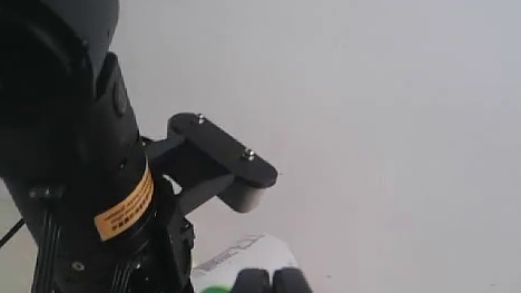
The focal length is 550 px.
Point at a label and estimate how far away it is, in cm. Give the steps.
Pixel: (115, 221)
Opposite edges: (99, 234), (153, 182)
Span in the image = √((153 - 99)² + (234 - 182)²) = 75 px
Physical span ≈ 3.6 cm
Depth = focal length · physical span / span in the image = 550 · 3.6 / 75 = 26.4 cm
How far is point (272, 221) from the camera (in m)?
0.758
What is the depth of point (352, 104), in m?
0.687
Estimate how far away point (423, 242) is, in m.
0.698
